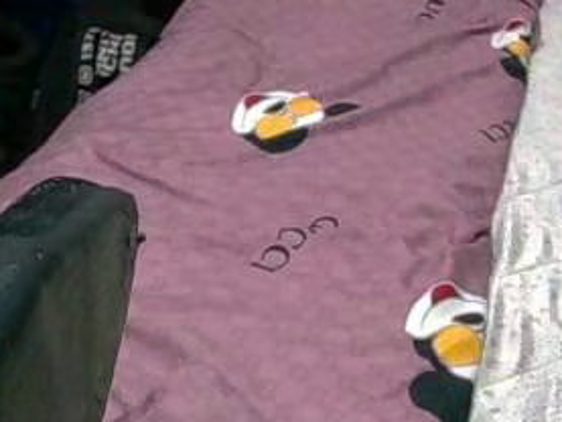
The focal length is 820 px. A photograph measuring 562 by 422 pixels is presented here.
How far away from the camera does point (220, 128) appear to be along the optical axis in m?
0.80

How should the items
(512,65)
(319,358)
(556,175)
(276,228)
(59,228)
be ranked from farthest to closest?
1. (512,65)
2. (556,175)
3. (276,228)
4. (319,358)
5. (59,228)

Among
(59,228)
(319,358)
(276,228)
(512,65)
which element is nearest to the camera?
(59,228)

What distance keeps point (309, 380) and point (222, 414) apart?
0.07 meters

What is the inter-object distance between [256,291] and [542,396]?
0.21m

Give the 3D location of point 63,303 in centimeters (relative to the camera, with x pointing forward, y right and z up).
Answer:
(8.0, -2.0, -0.8)

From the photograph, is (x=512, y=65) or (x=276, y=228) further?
(x=512, y=65)

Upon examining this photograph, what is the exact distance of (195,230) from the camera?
671mm

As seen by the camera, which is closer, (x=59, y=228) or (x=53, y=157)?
(x=59, y=228)

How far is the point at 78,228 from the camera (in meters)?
0.09

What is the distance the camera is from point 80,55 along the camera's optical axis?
3.977 ft

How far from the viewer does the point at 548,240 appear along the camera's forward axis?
69.8 cm

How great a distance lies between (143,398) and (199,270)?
0.14 metres

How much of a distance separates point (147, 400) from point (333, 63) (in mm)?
505

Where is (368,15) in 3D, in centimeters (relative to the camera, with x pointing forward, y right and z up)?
(98.9, 10.6, 23.8)

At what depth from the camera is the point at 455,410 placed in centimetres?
53.5

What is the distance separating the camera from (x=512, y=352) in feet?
1.95

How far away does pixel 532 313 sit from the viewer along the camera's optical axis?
2.053 feet

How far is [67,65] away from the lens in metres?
1.22

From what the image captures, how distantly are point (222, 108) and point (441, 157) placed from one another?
22.6 cm

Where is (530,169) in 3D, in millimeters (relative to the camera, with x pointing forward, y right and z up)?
(789, 243, 41)

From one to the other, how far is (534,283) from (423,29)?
417mm

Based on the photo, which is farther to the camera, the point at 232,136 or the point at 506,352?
the point at 232,136
